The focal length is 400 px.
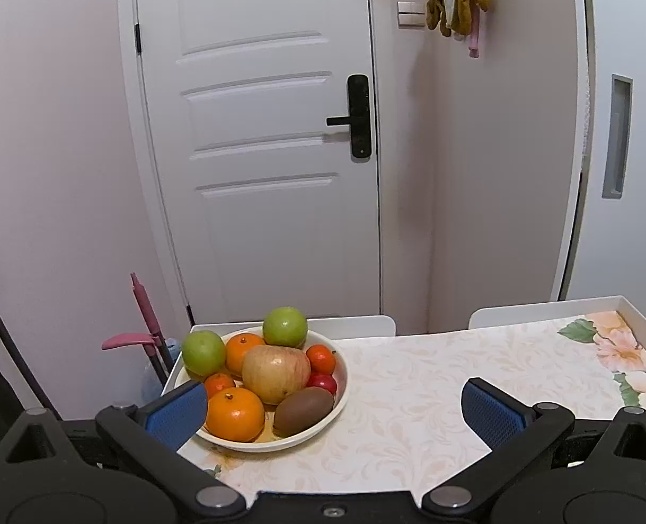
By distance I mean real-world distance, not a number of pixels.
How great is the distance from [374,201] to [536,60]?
0.85m

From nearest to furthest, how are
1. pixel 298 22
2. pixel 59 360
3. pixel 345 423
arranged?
pixel 345 423, pixel 59 360, pixel 298 22

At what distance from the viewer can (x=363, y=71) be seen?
1.16 meters

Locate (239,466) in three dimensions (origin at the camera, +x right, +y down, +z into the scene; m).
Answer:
(-0.085, 0.202, 0.351)

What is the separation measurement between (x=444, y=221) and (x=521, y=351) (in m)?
0.81

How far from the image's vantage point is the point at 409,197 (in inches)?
52.87

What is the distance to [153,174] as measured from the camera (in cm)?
129.3

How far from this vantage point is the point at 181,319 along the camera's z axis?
1.54m

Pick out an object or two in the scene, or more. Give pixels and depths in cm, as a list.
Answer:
- cream bowl (340, 393): 41.6 cm
- large apple (276, 374): 38.9 cm
- kiwi (303, 409): 36.7 cm
- white door (260, 138): 126.3 cm

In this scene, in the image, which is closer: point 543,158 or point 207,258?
point 543,158

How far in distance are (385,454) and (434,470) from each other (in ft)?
0.17

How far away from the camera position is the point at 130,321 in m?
1.18

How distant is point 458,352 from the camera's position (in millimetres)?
488

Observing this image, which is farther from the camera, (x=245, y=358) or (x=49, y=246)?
(x=49, y=246)

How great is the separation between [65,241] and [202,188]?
1.860 ft

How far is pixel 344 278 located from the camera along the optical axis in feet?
4.86

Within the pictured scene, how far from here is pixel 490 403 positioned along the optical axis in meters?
0.11

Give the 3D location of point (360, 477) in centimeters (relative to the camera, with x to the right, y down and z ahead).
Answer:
(3.5, 20.4, 33.4)
